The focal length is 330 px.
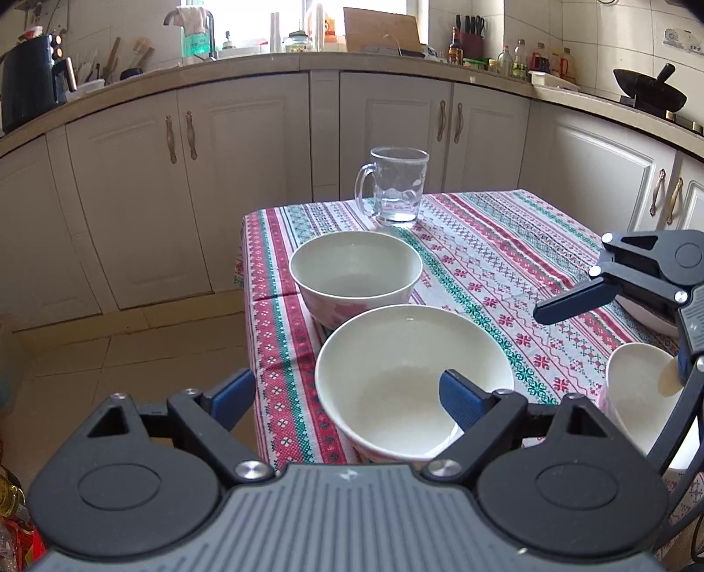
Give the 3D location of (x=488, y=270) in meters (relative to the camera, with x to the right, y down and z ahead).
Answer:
(0.163, -0.030, 0.357)

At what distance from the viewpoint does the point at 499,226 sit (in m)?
0.453

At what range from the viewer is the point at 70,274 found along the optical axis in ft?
2.741

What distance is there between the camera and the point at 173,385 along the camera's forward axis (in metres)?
0.887

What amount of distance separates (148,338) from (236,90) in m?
0.881

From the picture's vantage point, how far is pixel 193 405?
0.086m

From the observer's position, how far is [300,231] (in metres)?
0.427

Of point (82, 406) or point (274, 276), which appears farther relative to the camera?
point (82, 406)

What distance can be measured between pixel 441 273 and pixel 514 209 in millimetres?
287

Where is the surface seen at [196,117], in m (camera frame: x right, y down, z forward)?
(-0.421, -0.492, 0.735)

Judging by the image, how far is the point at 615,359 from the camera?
17.0cm

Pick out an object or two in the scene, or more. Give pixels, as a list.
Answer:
- clear glass mug (398, 185)

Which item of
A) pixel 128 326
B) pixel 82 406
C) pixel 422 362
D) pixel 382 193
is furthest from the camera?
pixel 128 326

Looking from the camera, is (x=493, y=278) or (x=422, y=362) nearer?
(x=422, y=362)

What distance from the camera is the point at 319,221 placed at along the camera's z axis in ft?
1.495

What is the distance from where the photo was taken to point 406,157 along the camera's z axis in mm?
440

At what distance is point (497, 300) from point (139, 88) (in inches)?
37.19

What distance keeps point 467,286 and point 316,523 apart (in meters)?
0.323
